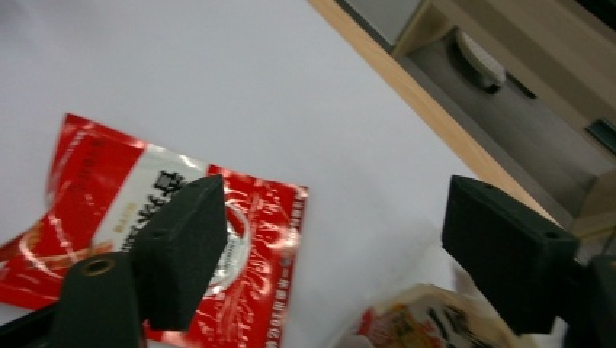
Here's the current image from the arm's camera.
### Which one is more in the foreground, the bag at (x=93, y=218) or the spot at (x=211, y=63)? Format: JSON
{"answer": "bag at (x=93, y=218)"}

